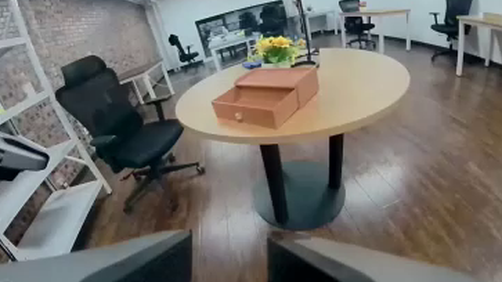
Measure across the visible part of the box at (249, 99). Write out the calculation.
Physical size ≈ 30.9 cm
Edge pixels: (213, 101), (315, 96)
Apparent size = sqrt((315 - 213)^2 + (101 - 96)^2) = 102 px
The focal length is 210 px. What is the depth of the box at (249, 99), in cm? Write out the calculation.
Distance from the camera = focal length * physical size / apparent size = 210 * 30.9 / 102 = 63.6 cm
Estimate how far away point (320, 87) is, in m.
0.636
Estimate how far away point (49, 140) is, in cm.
168.4
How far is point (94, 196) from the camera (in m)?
1.416
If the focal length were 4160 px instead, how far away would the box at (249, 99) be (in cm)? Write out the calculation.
Distance from the camera = focal length * physical size / apparent size = 4160 * 30.9 / 102 = 1260.2 cm
